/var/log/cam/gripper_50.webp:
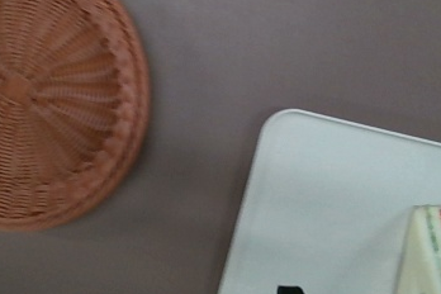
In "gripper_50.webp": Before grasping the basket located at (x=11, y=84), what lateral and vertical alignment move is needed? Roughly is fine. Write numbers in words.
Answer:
Six inches left, two inches up
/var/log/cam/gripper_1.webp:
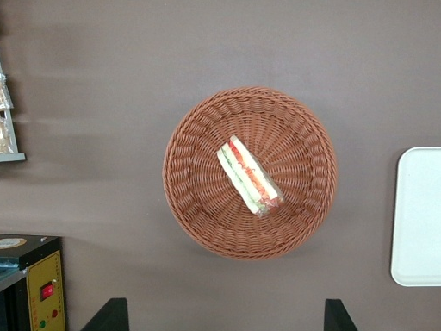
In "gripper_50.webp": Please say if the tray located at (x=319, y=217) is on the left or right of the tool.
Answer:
Right
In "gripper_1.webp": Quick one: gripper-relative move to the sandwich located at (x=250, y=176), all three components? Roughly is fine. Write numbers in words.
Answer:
Zero inches right, one inch up, fifteen inches forward
